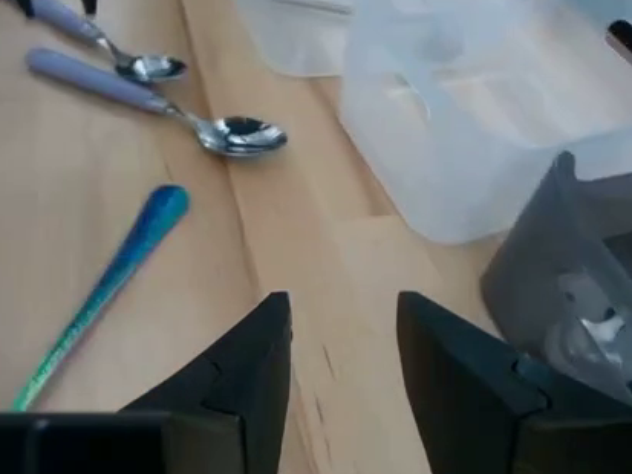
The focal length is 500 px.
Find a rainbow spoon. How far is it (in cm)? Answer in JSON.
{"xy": [166, 205], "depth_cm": 24.7}
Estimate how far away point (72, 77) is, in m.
0.28
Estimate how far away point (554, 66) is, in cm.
39.7
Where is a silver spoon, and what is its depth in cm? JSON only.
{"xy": [149, 69], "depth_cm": 29.1}
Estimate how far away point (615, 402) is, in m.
0.06
